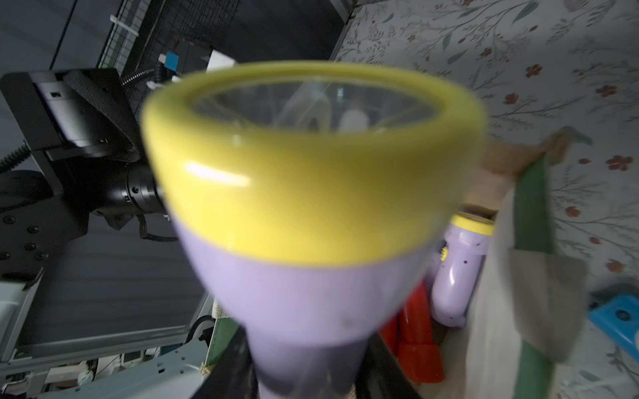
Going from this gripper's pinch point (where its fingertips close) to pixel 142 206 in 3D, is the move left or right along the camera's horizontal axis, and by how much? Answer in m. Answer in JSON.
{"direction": "left", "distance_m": 0.155}

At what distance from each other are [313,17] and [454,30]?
0.351 meters

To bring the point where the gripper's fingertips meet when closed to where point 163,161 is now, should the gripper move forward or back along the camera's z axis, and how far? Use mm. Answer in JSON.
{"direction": "back", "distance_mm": 42}

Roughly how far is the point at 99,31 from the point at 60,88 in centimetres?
30.2

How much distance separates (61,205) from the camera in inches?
7.06

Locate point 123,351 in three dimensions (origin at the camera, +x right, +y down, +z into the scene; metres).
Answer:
(-0.475, 0.373, 0.571)

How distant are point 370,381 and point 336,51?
65.8 centimetres

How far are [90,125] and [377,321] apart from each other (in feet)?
0.799

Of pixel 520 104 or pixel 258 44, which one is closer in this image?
pixel 520 104

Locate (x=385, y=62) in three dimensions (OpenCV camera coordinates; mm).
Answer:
(158, -261, 468)

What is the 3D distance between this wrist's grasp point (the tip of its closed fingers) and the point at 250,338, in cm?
3.7

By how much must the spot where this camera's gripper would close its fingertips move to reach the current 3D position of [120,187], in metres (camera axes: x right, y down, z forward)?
(-0.172, -0.057, 0.109)

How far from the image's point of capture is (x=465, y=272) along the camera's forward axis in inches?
9.96

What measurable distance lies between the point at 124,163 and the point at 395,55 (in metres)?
0.487

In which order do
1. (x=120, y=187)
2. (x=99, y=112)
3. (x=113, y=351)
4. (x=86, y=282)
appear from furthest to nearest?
(x=113, y=351), (x=86, y=282), (x=120, y=187), (x=99, y=112)

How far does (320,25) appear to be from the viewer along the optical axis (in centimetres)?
59.7

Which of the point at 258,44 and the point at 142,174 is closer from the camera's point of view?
the point at 142,174

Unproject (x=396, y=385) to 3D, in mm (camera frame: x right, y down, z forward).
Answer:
(24, 49, 62)

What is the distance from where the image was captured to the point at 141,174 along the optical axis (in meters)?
0.206

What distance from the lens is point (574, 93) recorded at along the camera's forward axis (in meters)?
0.269

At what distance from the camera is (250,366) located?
7.3 cm

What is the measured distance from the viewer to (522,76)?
306 mm

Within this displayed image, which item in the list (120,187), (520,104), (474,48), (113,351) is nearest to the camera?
(120,187)

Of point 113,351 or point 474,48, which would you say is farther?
point 113,351

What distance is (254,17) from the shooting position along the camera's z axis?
498 millimetres

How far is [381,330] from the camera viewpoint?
8.2cm

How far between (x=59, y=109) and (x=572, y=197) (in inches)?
19.43
